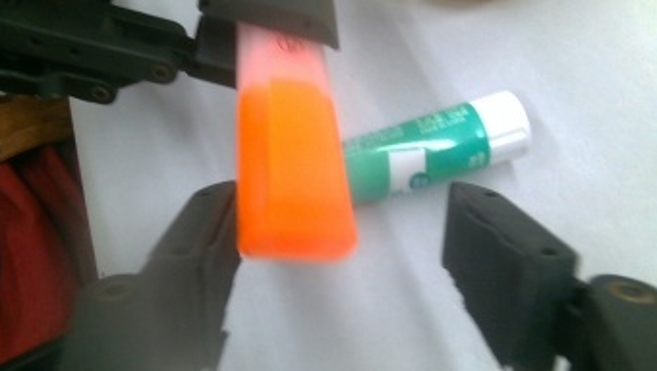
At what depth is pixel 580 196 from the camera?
0.159 m

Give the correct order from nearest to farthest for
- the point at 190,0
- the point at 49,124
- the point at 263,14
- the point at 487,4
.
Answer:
1. the point at 263,14
2. the point at 487,4
3. the point at 190,0
4. the point at 49,124

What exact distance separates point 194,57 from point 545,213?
0.135m

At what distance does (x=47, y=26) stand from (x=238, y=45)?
5.4 centimetres

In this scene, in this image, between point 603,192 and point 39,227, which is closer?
point 603,192

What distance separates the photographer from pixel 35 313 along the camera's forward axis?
21.9 centimetres

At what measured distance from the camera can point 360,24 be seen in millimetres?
188

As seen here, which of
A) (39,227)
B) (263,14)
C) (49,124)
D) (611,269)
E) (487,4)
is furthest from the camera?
(49,124)

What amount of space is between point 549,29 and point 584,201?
7.2 cm

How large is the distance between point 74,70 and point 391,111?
11.6cm

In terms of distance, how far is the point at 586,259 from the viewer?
0.154 m

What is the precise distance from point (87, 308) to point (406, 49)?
0.159 m

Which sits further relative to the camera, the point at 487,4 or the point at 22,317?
the point at 22,317

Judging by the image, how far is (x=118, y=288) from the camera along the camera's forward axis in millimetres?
65

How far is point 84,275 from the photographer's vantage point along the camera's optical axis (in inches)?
9.52

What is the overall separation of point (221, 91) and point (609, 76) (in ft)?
0.522

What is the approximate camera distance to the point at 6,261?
0.763ft

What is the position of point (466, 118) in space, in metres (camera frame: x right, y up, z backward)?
(0.047, 0.023, -0.147)

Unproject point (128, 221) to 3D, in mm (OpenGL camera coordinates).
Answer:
(-88, -16, -180)

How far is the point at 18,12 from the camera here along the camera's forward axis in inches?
4.39

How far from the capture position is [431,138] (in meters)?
0.146

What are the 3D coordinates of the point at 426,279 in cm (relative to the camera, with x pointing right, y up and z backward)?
(3.6, -3.5, -15.9)
